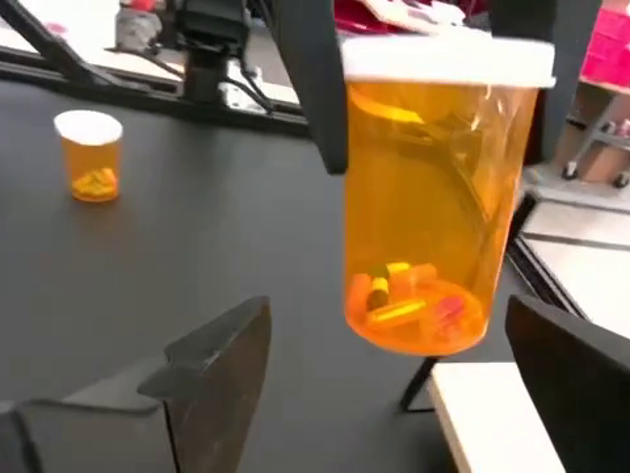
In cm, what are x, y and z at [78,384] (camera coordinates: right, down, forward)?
(-13.8, 8.6, 25.8)

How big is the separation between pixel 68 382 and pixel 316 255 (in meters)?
0.216

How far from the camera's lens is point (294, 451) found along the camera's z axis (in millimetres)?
252

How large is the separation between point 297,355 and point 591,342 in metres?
0.252

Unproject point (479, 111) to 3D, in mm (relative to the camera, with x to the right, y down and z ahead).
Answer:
(30, -23, 75)

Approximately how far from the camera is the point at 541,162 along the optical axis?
9.6 centimetres

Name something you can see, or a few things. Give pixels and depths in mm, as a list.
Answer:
- cap (448,62): 71 mm
- orange medicine bottle (435,197): 83 mm

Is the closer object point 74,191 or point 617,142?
point 74,191

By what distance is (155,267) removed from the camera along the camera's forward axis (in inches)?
13.57

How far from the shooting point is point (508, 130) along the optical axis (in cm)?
7.8

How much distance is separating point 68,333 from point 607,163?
3.695 metres

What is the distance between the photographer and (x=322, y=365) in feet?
1.001

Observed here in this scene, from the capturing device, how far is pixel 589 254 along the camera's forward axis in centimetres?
237.3

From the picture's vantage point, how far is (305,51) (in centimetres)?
8.6

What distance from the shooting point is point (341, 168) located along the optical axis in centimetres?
9.1

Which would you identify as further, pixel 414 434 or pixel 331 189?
pixel 331 189

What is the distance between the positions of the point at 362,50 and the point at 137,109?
0.534 meters

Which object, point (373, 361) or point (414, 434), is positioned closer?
point (414, 434)
